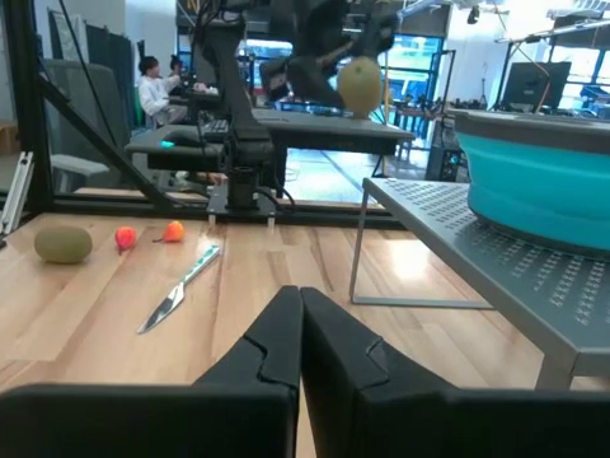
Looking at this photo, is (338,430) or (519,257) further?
(519,257)

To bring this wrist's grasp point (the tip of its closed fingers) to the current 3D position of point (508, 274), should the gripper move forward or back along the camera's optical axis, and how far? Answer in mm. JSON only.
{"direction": "forward", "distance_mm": 136}

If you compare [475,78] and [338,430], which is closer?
[338,430]

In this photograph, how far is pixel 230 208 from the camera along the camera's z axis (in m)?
0.75

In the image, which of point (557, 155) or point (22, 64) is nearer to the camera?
point (557, 155)

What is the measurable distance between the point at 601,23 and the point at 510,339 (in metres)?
5.49

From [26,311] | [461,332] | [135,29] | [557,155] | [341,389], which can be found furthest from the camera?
[135,29]

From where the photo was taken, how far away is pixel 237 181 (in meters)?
0.75

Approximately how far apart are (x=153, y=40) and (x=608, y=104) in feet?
16.79

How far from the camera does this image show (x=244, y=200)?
758mm

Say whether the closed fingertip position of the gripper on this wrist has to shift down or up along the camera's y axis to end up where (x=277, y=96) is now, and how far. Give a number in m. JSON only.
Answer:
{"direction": "up", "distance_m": 0.185}

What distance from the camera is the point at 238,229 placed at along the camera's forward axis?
71.8cm

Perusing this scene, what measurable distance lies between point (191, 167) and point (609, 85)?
5161 mm

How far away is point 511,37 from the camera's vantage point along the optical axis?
15.641ft

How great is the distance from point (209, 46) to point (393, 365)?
0.81 m

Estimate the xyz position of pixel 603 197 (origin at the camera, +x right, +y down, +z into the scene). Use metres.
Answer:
(0.169, -0.018, 0.252)

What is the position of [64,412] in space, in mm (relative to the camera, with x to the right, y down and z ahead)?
(-20, 15, 32)

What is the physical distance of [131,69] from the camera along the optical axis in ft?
16.35

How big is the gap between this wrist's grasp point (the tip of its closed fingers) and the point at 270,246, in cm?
55.7

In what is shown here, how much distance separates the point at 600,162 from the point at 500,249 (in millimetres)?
75

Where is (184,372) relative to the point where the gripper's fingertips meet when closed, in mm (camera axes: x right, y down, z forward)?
(-108, 109, 249)

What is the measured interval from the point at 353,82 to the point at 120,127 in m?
1.68

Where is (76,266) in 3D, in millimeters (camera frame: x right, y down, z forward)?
(-304, 50, 521)

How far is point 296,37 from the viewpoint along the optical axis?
51.3 centimetres

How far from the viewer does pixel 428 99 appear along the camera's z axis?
4915 millimetres

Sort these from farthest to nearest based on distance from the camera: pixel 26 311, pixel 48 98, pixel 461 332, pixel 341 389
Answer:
pixel 48 98, pixel 461 332, pixel 26 311, pixel 341 389

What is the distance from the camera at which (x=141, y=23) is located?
15.428 ft
